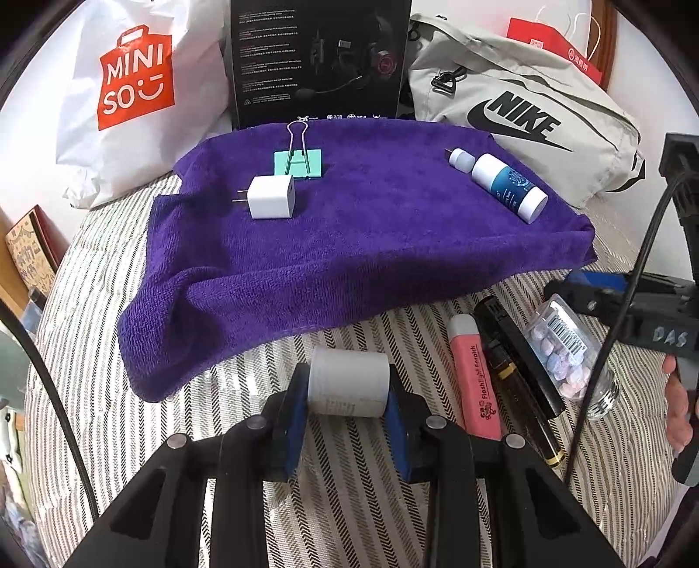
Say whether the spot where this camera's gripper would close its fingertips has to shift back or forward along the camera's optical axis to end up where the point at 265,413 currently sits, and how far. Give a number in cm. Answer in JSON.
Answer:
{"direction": "back", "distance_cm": 4.7}

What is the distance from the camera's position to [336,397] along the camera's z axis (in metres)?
0.098

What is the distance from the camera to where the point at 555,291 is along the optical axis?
0.130 meters

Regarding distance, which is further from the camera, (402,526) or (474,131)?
(474,131)

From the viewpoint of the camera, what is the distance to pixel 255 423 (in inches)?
2.96

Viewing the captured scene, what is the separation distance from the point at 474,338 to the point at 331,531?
0.115 m

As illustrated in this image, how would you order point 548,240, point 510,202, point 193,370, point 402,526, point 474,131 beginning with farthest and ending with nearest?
1. point 474,131
2. point 510,202
3. point 548,240
4. point 193,370
5. point 402,526

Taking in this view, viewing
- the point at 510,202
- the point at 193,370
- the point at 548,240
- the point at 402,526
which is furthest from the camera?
the point at 510,202

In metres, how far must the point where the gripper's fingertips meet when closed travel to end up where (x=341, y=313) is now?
0.030

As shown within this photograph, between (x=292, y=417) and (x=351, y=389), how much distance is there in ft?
0.087

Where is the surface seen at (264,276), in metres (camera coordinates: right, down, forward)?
(-0.034, -0.011, 0.111)

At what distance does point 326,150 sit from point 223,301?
203mm

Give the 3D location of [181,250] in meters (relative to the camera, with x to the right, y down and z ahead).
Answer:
(-0.086, -0.028, 0.119)

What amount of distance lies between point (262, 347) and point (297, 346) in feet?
0.061

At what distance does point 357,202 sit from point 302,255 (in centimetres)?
6.7

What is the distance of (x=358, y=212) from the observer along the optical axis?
188 millimetres

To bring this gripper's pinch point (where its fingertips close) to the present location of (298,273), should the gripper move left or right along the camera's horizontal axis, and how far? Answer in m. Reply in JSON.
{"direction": "left", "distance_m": 0.020}

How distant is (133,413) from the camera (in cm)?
10.2

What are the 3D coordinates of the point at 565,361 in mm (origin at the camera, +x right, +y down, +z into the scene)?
(127, 34, 114)

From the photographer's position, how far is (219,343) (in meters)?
0.121

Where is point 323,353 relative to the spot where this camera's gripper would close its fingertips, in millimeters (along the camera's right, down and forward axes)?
(-9, -15, -25)

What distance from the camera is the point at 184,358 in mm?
106

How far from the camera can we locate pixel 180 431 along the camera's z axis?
4.02 inches

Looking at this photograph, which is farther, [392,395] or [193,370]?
[193,370]

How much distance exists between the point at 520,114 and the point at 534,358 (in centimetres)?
30.3

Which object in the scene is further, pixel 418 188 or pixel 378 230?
pixel 418 188

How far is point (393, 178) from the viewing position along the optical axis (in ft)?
0.719
